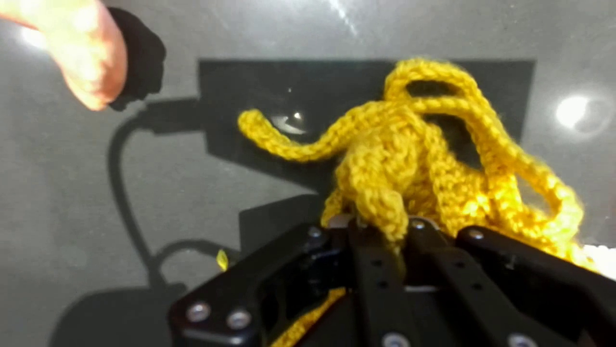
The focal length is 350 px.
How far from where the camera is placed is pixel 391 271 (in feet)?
0.310

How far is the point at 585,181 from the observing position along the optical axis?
7.23 inches

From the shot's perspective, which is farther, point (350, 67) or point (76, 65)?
point (350, 67)

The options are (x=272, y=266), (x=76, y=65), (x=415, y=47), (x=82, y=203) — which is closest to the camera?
(x=272, y=266)

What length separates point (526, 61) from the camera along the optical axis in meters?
0.160

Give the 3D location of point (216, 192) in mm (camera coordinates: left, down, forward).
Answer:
(47, 9, 181)

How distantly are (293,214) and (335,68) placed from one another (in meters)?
0.077

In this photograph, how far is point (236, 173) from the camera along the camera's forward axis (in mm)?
177

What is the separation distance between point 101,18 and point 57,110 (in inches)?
2.52

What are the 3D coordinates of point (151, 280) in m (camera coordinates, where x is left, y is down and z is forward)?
(0.090, 0.060, 0.201)

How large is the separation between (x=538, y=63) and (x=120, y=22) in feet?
0.609

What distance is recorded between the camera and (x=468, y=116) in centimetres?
15.3

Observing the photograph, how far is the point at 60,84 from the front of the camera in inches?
6.27

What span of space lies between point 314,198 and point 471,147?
8.1cm

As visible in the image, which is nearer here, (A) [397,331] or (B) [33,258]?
(A) [397,331]

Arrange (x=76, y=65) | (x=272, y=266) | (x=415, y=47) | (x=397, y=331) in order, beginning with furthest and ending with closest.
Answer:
(x=415, y=47) → (x=76, y=65) → (x=272, y=266) → (x=397, y=331)

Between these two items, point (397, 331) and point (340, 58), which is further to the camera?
point (340, 58)

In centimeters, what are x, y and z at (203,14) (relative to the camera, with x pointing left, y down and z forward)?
(4.5, -6.8, 14.9)

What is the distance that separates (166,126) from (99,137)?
0.108 feet

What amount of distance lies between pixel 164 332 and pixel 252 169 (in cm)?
10.7

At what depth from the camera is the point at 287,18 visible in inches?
5.95

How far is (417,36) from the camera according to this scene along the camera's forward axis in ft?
0.508

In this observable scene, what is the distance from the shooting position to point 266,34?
0.153m
